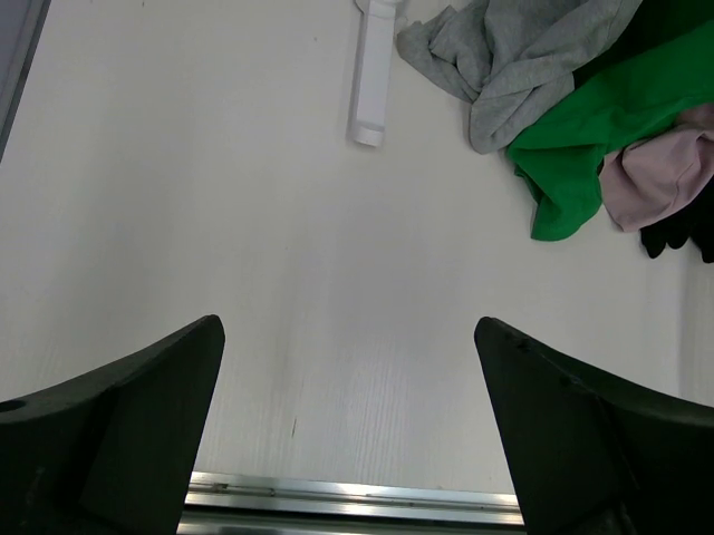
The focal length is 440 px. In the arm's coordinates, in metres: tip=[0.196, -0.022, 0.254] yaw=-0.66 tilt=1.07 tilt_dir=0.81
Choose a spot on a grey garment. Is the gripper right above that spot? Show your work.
Grey garment: at (507, 56)
Spot straight below the gripper: (303, 347)
Error right in the image ≈ 0.190 m
Error up in the image ≈ 0.290 m
Image right, in the arm's axes = (cos(yaw), sin(yaw)) = (cos(-0.66), sin(-0.66)) = (0.790, -0.613)
Image up, in the arm's axes = (-sin(yaw), cos(yaw)) = (0.613, 0.790)
Move = error right × image right + error up × image up = 0.190 × (0.790, -0.613) + 0.290 × (0.613, 0.790) = (0.328, 0.113) m
Target = tip + move = (0.196, -0.022) + (0.328, 0.113) = (0.524, 0.091) m
Distance to move = √(0.328² + 0.113²) = 0.347 m
Lined up (within 0.02 m)? 0.347 ≥ 0.02, so no
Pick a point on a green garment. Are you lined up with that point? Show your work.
Green garment: at (630, 100)
Spot straight below the gripper: (303, 347)
Error right in the image ≈ 0.283 m
Error up in the image ≈ 0.222 m
Image right, in the arm's axes = (cos(yaw), sin(yaw)) = (cos(-0.66), sin(-0.66)) = (0.790, -0.613)
Image up, in the arm's axes = (-sin(yaw), cos(yaw)) = (0.613, 0.790)
Move = error right × image right + error up × image up = 0.283 × (0.790, -0.613) + 0.222 × (0.613, 0.790) = (0.360, 0.002) m
Target = tip + move = (0.196, -0.022) + (0.360, 0.002) = (0.556, -0.020) m
Distance to move = √(0.360² + 0.002²) = 0.360 m
Lined up (within 0.02 m)? 0.360 ≥ 0.02, so no
